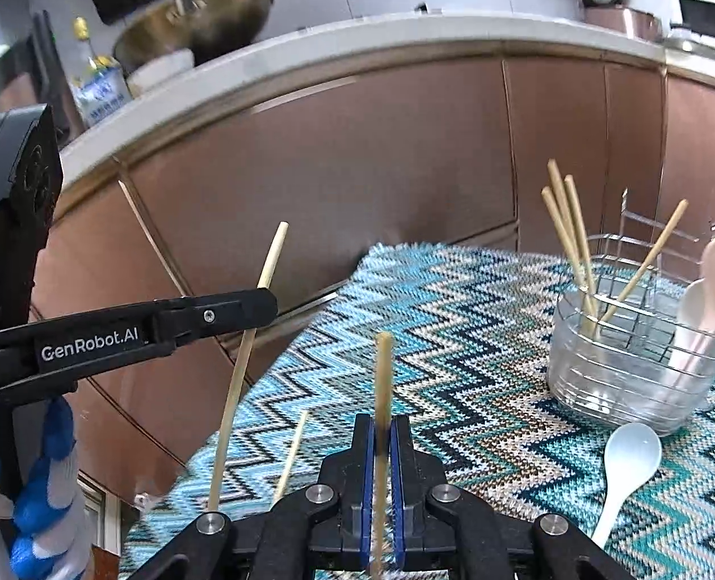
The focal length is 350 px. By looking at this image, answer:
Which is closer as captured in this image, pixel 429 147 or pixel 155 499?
pixel 429 147

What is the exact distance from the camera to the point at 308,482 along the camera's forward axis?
0.270m

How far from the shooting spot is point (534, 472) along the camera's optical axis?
220 mm

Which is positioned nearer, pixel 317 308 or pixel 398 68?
pixel 398 68

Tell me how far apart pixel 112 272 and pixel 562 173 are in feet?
2.628

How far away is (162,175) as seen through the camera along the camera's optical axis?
0.388m

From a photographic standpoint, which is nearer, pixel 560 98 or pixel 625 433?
pixel 625 433

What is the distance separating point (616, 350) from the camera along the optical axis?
18.6 centimetres

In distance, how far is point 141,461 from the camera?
60.6 cm

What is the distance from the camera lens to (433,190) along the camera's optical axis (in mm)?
530

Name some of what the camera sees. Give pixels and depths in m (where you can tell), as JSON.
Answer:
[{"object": "loose chopstick", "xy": [291, 454], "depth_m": 0.294}, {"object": "white spoon", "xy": [626, 471], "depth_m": 0.179}, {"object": "clear utensil holder", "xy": [629, 369]}]

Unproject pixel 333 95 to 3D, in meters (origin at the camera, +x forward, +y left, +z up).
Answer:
(0.411, 0.035, 0.258)

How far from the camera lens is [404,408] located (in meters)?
0.309

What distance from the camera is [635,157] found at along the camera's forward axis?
0.625m

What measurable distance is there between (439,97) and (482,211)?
21.8 cm

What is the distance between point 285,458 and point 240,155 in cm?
36.3

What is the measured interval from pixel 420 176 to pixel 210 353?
441mm

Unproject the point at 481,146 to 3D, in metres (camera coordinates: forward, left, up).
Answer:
(0.514, -0.196, 0.240)
